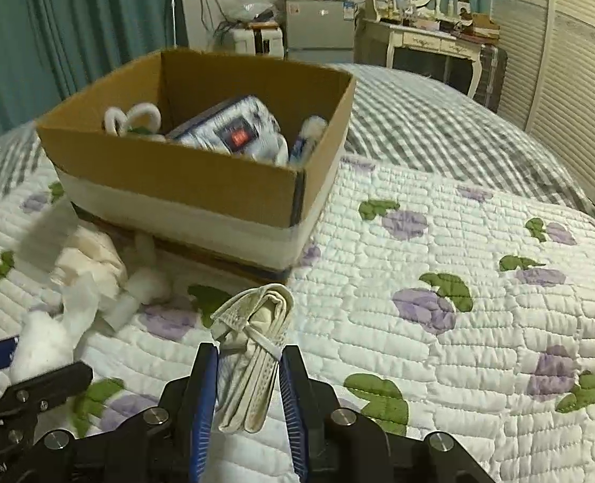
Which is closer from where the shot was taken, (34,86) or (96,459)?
(96,459)

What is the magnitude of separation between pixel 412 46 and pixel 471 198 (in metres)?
1.775

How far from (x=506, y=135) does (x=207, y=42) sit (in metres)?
1.893

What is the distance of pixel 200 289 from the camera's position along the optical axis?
229 mm

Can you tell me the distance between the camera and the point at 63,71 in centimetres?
146.9

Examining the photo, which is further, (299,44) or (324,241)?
(299,44)

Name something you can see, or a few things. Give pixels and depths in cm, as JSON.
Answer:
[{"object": "folded white cloth", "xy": [254, 353], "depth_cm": 11.2}, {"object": "blue-and-white plastic pack", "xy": [233, 130], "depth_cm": 24.4}, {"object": "cream dressing table", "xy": [424, 36], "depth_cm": 158.0}, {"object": "white quilted coverlet", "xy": [488, 315], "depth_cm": 20.0}]

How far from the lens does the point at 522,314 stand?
0.623 ft

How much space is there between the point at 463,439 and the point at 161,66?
42.6cm

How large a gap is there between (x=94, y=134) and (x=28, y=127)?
444 millimetres

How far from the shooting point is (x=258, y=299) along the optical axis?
0.414ft

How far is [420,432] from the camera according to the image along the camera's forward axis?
0.150 m

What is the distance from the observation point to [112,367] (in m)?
0.168

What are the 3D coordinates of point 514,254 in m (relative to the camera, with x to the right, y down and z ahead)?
(0.203, 0.007, 0.256)

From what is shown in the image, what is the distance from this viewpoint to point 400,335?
0.646ft

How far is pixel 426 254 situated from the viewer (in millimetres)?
268

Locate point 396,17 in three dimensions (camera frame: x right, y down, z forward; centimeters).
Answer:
(65.8, -136.7, 160.7)

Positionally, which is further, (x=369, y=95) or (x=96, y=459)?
(x=369, y=95)
